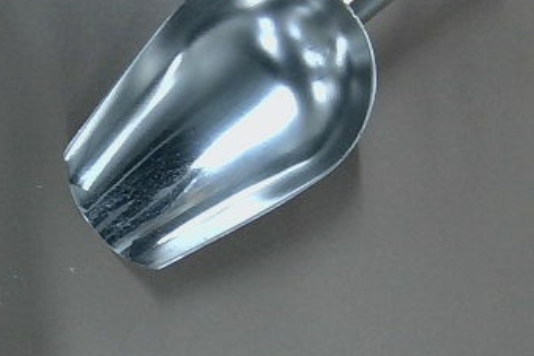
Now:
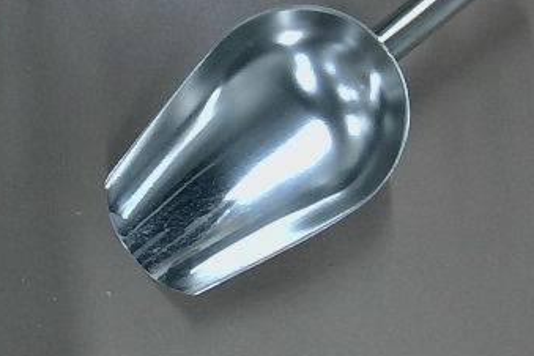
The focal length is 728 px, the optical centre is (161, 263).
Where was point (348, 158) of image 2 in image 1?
[315, 125]
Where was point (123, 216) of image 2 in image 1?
[84, 188]
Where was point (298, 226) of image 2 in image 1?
[265, 195]
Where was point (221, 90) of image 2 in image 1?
[182, 56]
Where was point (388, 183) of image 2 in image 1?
[356, 150]
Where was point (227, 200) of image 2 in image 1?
[192, 171]
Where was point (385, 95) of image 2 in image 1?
[351, 59]
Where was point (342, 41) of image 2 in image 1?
[307, 4]
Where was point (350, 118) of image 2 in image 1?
[316, 84]
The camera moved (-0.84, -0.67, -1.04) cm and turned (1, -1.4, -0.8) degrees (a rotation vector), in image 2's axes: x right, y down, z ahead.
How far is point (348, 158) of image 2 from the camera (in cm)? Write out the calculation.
In image 1: (315, 125)
Lens distortion: small
Without the rotation = (315, 125) rotated by (-1, 1.4, 0.8) degrees = (335, 140)
Shift in y = 140 - 158 = -18 px
Pixels from centre = 140 - 263 = -123 px
Depth = (focal length · move down - pixels from centre · move ahead) / shift = (728 · (-0.67) - (-123) · (-1.04)) / (-18) = (-487.76 - 127.92) / (-18) = -615.68 / (-18) = 34.2 cm
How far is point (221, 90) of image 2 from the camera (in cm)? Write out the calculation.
In image 1: (182, 56)
Lens distortion: small
Without the rotation = (182, 56) rotated by (-1, 1.4, 0.8) degrees = (202, 70)
Shift in y = 70 - 90 = -20 px
Pixels from centre = 70 - 263 = -193 px
Depth = (focal length · move down - pixels from centre · move ahead) / shift = (728 · (-0.67) - (-193) · (-1.04)) / (-20) = (-487.76 - 200.72) / (-20) = -688.48 / (-20) = 34.4 cm
